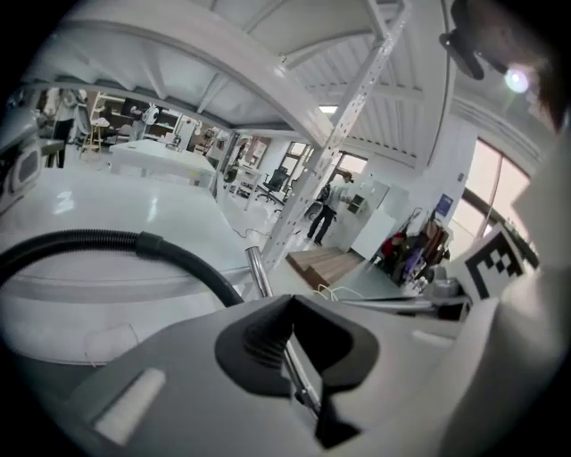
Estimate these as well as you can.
**Question:** the surface at column 354, row 228 or the surface at column 342, row 260 nearer to camera
**Answer:** Should be the surface at column 342, row 260.

**Question:** Could you estimate how far the surface at column 337, row 240 is from the camera in feet?
**Answer:** Looks like 10.0 ft.

**Question:** Is the surface at column 347, row 240 at a shallower depth than the surface at column 387, row 262?
**Answer:** no

**Question:** The surface at column 404, row 228: less than 3 ft from camera?
**Answer:** no

**Question:** Estimate how far from the lens the surface at column 361, row 124 is. (in feet)
**Answer:** I'd say 8.0 ft.

**Question:** What is the Euclidean distance between the surface at column 347, row 240 and the surface at column 387, row 262 in feet?
**Answer:** Approximately 3.2 ft.

**Question:** Estimate how far the surface at column 342, row 260 lies from the surface at column 361, row 124 in the physical scene. (in feet)
**Answer:** Looks like 10.1 ft.

**Question:** what's the real distance the surface at column 354, row 228 to the surface at column 337, row 240
(in feet)
**Answer:** 1.6 ft or so.

